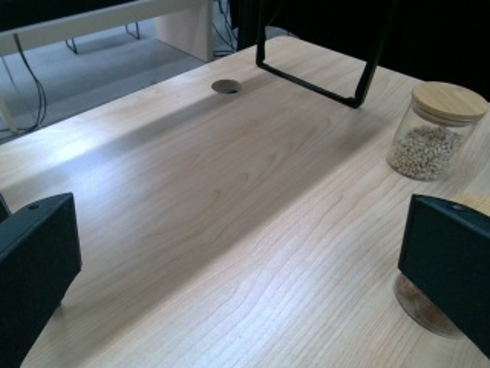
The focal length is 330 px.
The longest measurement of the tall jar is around 96 millimeters.
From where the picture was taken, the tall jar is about 305 millimeters away.
